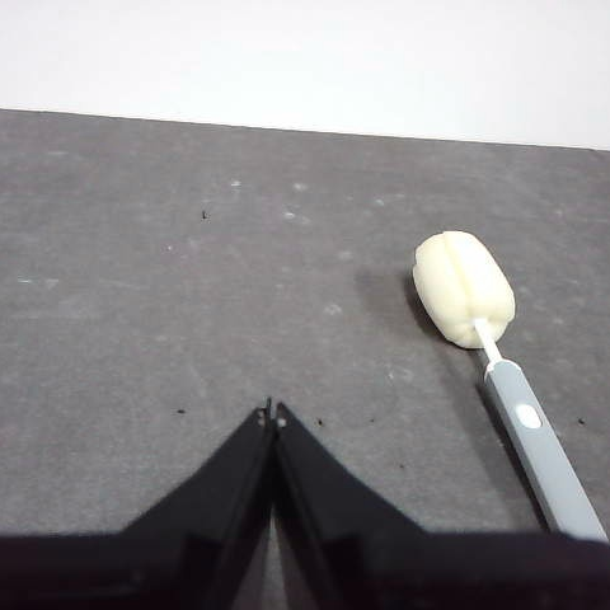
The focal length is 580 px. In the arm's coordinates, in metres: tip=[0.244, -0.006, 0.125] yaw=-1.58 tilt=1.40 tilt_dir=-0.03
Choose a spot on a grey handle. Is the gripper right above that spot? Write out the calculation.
Grey handle: pixel (564, 505)
Spot straight below the gripper: below the image
Gap right in the image ≈ 0.138 m
Gap up in the image ≈ 0.084 m
Image right, in the arm's axes = (cos(yaw), sin(yaw)) = (cos(-1.58), sin(-1.58)) = (-0.009, -1.000)
Image up, in the arm's axes = (-sin(yaw), cos(yaw)) = (1.000, -0.009)
Move = gap right × image right + gap up × image up = 0.138 × (-0.009, -1.000) + 0.084 × (1.000, -0.009) = (0.083, -0.139) m
Goal = tip + move = (0.244, -0.006) + (0.083, -0.139) = (0.327, -0.145) m
Distance to move = √(0.083² + (-0.139)²) = 0.162 m
Lined up (within 0.02 m)? 0.162 ≥ 0.02, so no
